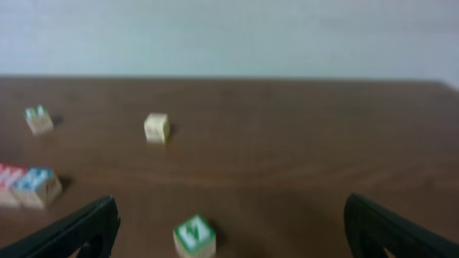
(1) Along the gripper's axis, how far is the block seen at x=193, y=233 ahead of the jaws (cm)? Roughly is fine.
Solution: Around 8 centimeters
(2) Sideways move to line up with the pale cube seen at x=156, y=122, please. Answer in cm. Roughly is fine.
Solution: 11 centimeters to the left
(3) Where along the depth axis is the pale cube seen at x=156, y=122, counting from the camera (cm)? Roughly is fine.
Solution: Around 36 centimeters
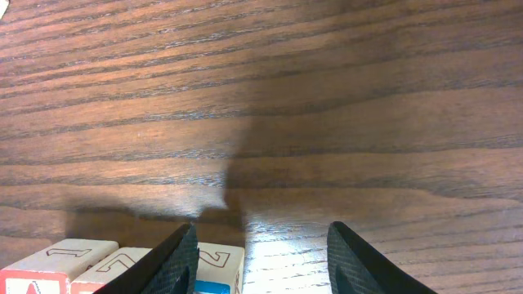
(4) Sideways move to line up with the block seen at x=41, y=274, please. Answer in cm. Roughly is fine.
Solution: 8 centimeters to the left
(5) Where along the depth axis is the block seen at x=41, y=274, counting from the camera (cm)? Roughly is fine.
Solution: Around 10 centimeters
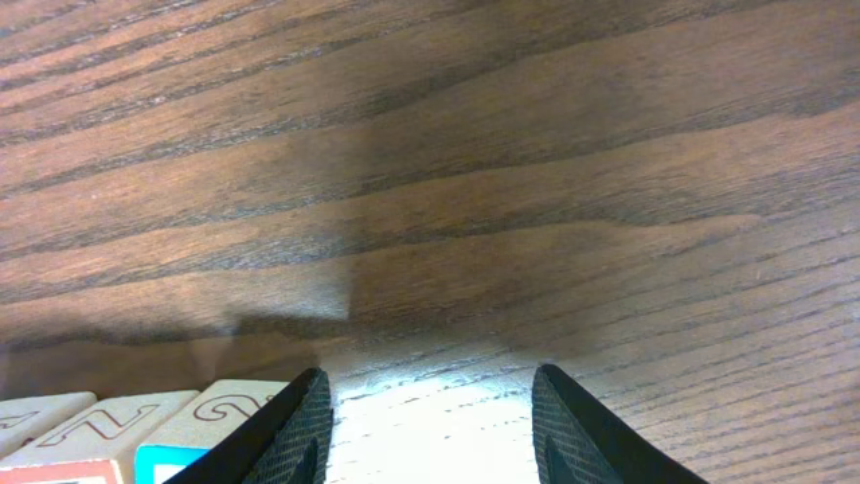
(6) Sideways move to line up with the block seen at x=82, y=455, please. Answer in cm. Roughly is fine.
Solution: 7 centimeters to the left
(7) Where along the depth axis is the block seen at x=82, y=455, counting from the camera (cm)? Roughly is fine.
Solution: Around 9 centimeters
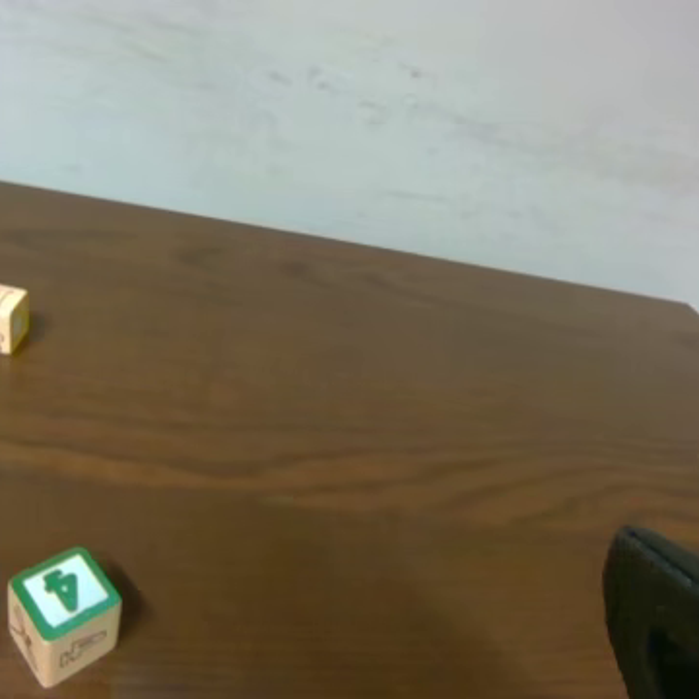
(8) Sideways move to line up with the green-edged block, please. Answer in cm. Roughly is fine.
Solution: 8 centimeters to the left
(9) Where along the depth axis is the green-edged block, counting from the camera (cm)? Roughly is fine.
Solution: Around 22 centimeters
